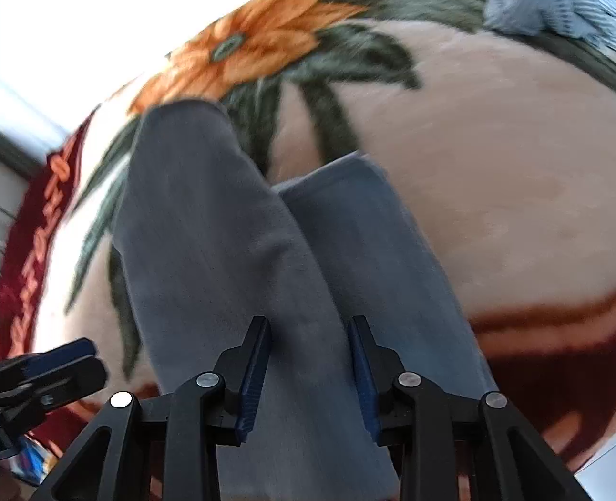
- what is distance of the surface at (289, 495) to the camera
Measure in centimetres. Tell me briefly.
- Roughly 9.3cm from the viewpoint.
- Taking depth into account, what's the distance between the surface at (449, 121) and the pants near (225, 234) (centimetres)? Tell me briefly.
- Just about 15.3cm.
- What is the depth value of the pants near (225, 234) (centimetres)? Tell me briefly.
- About 12.8cm from the camera.
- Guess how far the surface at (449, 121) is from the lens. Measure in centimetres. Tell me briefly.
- About 16.2cm.
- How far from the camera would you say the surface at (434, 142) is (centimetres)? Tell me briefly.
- Roughly 16.2cm from the viewpoint.
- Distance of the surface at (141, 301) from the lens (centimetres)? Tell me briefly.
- It's about 14.5cm away.
